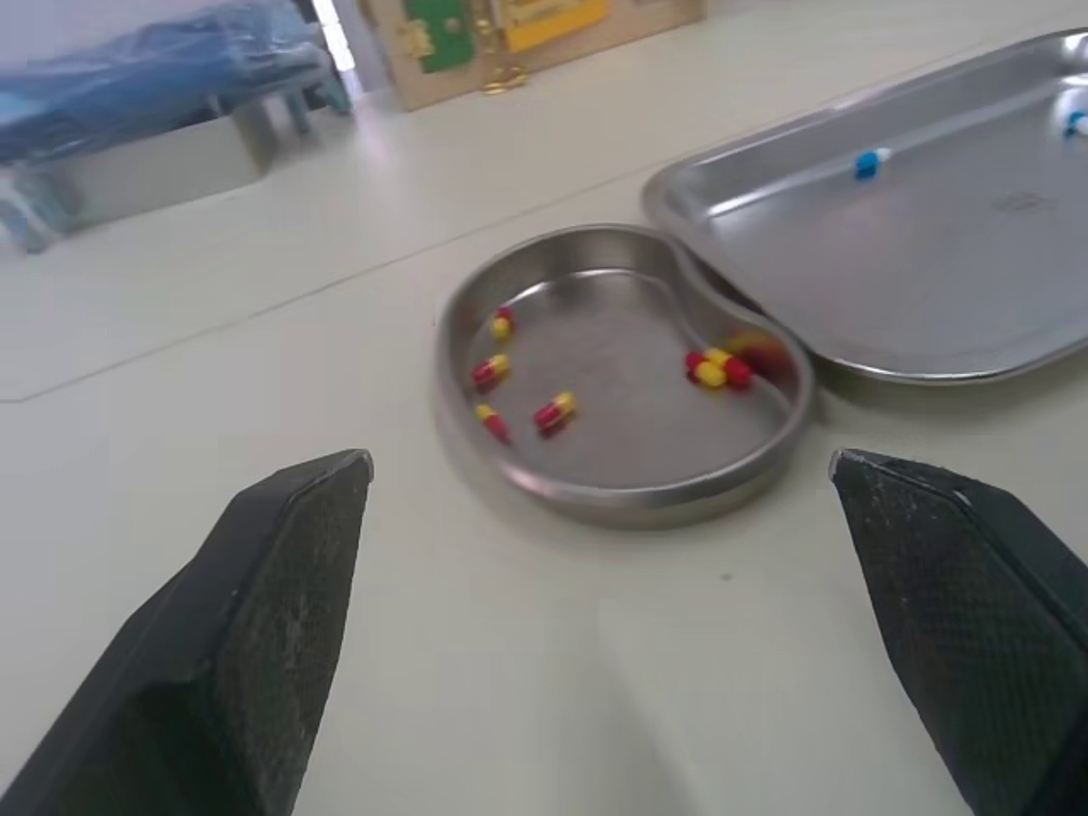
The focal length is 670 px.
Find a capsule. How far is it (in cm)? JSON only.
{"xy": [561, 408], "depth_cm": 23.6}
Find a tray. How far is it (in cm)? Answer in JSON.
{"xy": [658, 451], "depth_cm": 22.3}
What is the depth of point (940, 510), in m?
0.076
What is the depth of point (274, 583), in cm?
6.7
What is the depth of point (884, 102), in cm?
34.4
